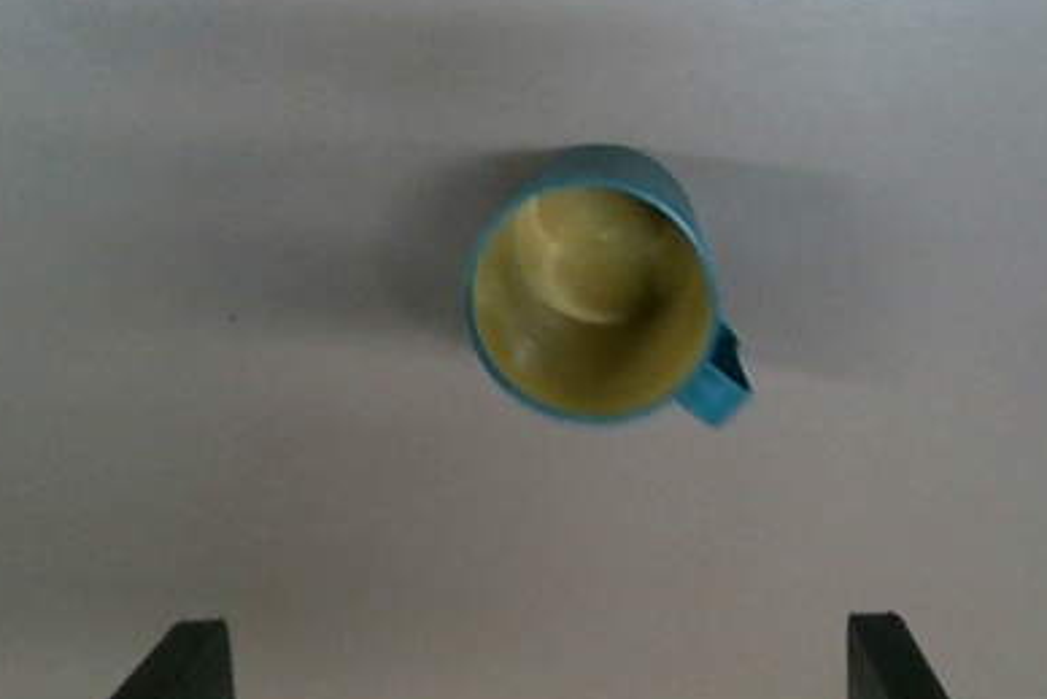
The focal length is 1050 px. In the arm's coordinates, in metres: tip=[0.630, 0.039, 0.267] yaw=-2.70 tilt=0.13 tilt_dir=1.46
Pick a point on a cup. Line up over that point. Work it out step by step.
Cup: at (592, 295)
Spot straight below the gripper: (625, 245)
Offset right in the image ≈ -0.013 m
Offset up in the image ≈ -0.021 m
Image right, in the arm's axes = (cos(yaw), sin(yaw)) = (cos(-2.70), sin(-2.70)) = (-0.904, -0.427)
Image up, in the arm's axes = (-sin(yaw), cos(yaw)) = (0.427, -0.904)
Move = offset right · image right + offset up · image up = -0.013 · (-0.904, -0.427) + (-0.021) · (0.427, -0.904) = (0.003, 0.025) m
Goal = tip + move = (0.630, 0.039) + (0.003, 0.025) = (0.633, 0.064) m
Length of the move = √(0.003² + 0.025²) = 0.025 m
Lined up to begin with (within 0.02 m)? 0.025 ≥ 0.02, so no
